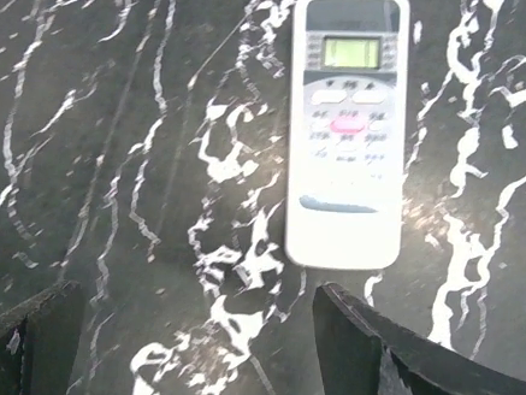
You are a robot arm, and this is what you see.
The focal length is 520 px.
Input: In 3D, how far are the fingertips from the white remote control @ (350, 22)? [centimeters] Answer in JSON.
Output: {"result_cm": 16.7}
